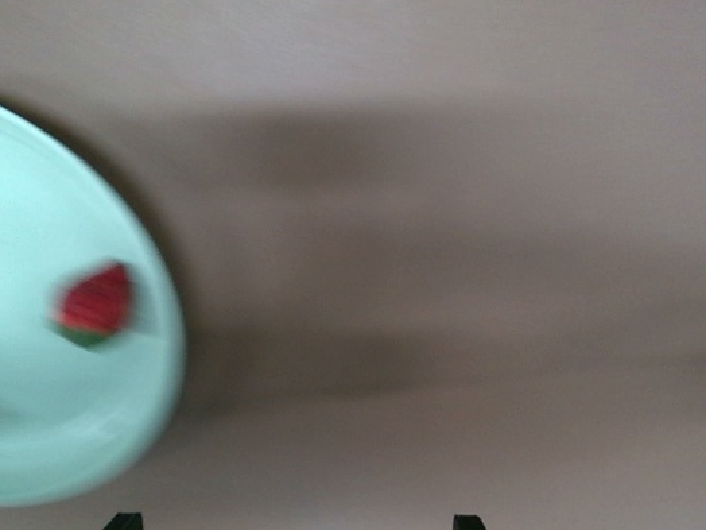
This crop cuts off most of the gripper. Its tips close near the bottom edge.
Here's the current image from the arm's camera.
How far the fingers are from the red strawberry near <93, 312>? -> 12.7 cm.
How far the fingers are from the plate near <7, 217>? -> 17.9 cm.
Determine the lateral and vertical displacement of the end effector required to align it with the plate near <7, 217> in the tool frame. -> Left 12.9 cm, then up 10.4 cm.
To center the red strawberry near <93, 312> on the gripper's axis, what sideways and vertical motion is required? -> Left 9.1 cm, then up 6.4 cm.
